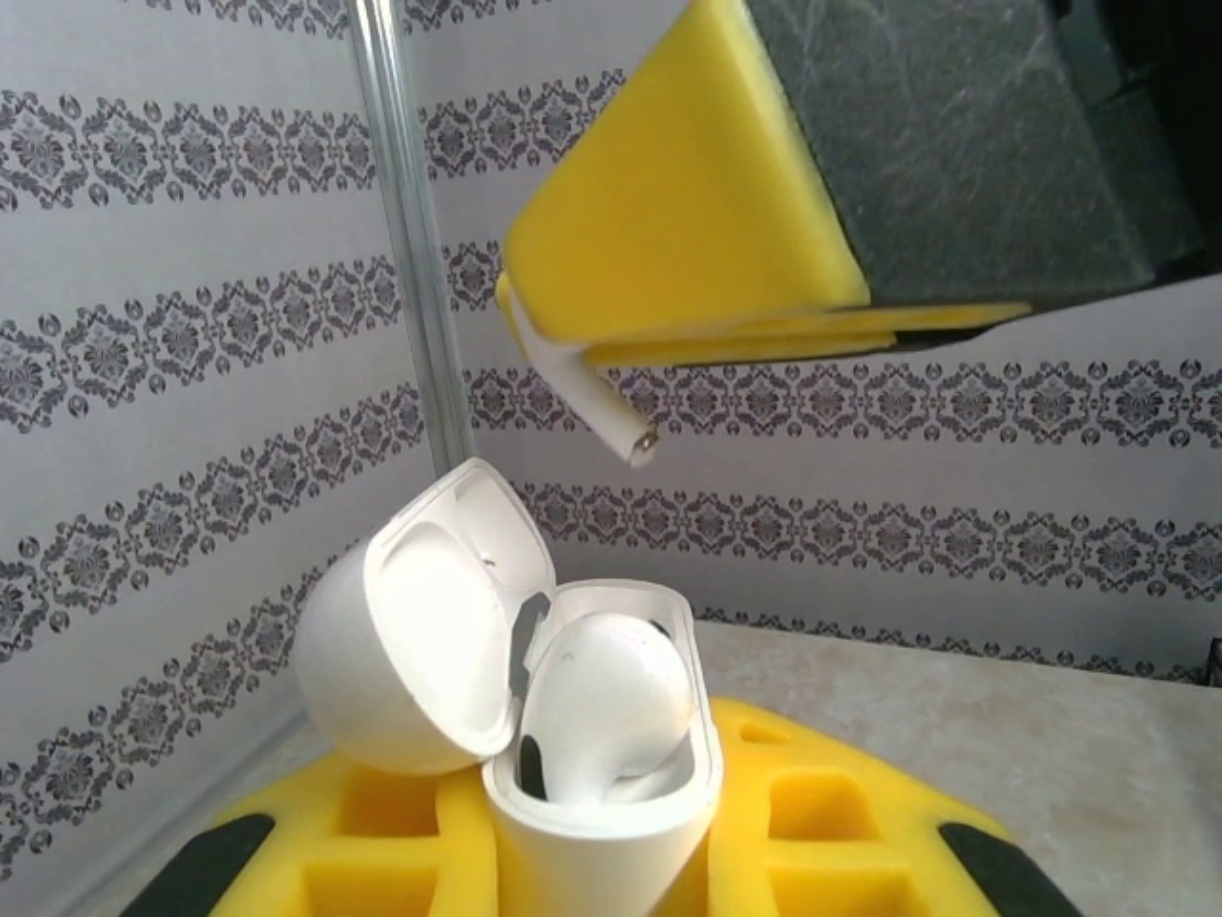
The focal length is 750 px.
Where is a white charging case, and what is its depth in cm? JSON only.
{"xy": [602, 822], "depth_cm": 5.8}
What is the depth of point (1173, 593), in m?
0.614
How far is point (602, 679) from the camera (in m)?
0.063
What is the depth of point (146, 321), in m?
0.550
